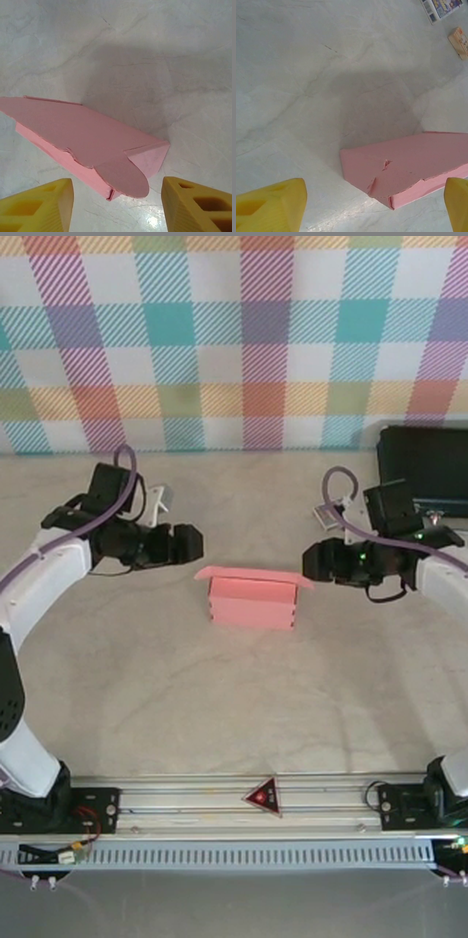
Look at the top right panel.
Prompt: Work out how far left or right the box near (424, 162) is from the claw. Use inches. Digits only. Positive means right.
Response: 1.6

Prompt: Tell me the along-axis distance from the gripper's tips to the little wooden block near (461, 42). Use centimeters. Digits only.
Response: 32.0

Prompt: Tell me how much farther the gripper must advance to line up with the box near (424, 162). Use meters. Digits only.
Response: 0.055

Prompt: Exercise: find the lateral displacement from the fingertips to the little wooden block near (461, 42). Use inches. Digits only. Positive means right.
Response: 6.6

